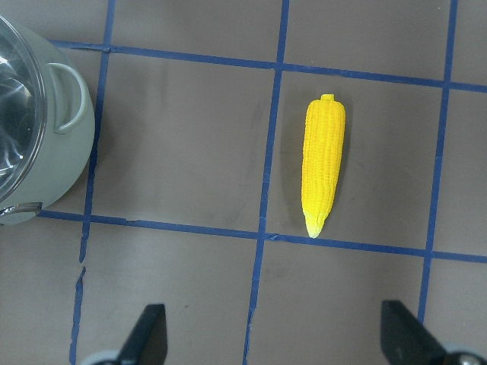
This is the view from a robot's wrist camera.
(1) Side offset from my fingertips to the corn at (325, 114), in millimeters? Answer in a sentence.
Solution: Compared with the fingertips, the corn at (325, 114) sits off to the side by 88 mm right.
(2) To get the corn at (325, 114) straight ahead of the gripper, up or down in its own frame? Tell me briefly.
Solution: Shift up.
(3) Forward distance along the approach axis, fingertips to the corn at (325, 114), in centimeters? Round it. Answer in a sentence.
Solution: To be level with the corn at (325, 114), the gripper must still advance 31 cm.
